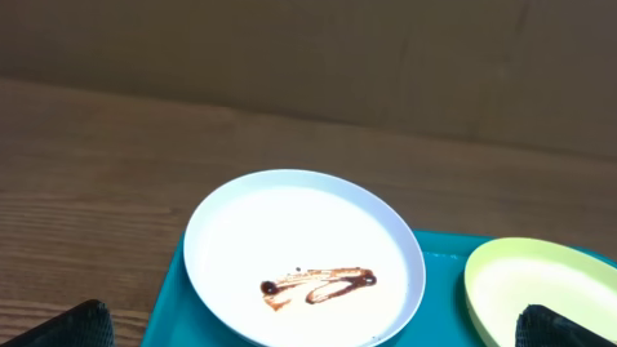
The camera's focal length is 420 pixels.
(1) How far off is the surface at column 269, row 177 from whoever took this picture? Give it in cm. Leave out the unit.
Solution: 38.4
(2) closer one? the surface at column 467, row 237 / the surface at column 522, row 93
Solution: surface at column 467, row 237
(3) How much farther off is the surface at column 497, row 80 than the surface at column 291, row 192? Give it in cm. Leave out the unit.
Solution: 20.1
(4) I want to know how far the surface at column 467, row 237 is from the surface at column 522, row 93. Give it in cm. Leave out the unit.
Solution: 31.3
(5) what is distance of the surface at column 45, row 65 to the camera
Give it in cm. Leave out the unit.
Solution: 56.6
